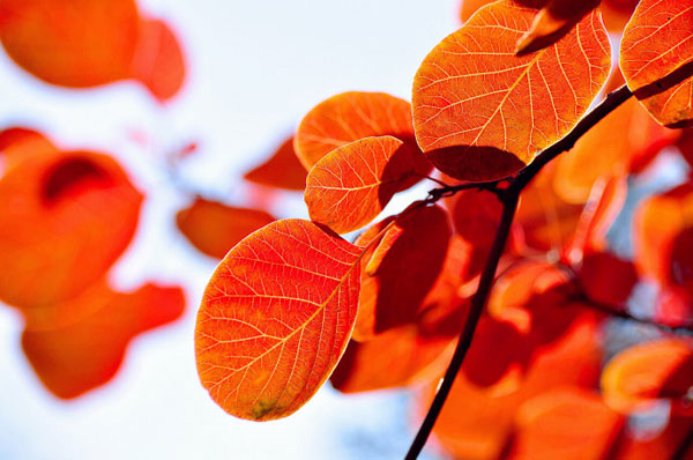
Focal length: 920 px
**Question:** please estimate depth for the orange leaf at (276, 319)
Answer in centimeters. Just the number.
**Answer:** 25.0

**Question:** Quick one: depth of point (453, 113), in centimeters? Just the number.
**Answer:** 24.3

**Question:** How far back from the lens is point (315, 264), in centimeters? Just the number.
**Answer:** 25.6

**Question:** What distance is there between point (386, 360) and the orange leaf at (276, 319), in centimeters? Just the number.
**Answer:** 8.4

